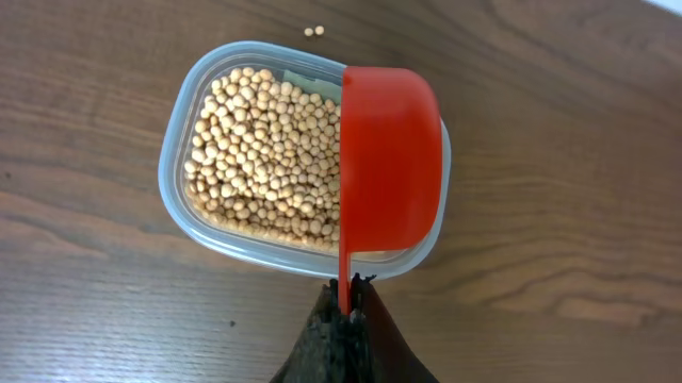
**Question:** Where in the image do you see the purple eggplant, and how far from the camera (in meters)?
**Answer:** I can't answer that: there isn't a purple eggplant in the photo.

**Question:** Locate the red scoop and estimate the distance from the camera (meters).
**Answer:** (389, 160), 0.092 m

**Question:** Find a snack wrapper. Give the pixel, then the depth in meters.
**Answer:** No snack wrapper in view, so I can't say.

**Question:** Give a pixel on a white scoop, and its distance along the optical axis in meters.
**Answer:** I don't see a white scoop.

